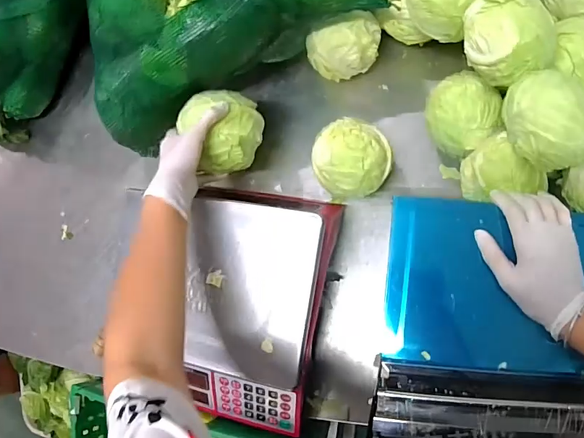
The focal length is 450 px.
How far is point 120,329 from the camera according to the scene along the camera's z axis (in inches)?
14.64

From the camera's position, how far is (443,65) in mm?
655

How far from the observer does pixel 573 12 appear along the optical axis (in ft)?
1.38

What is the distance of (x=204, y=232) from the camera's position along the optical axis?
56.6 centimetres

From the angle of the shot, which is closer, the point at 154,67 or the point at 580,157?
the point at 580,157

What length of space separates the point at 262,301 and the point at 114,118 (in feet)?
1.11

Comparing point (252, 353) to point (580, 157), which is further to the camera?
point (252, 353)

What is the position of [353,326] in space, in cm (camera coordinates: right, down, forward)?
(8.7, 15.2, 61.5)

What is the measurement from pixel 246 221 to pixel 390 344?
0.27m

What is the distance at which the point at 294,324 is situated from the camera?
0.53 m

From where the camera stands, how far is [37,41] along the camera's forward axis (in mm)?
732

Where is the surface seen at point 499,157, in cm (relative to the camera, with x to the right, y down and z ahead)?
(23.3, -7.5, 46.5)

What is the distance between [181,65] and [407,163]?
34.4 centimetres

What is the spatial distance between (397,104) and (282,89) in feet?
0.60

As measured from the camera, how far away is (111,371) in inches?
14.15

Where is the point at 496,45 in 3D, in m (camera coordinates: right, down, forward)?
(0.208, -0.188, 0.407)

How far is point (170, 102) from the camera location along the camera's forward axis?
1.883 feet

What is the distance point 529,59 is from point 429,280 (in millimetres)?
261

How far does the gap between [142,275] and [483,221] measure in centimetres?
34.3

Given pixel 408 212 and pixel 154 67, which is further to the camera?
pixel 154 67

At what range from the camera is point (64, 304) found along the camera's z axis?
766 mm
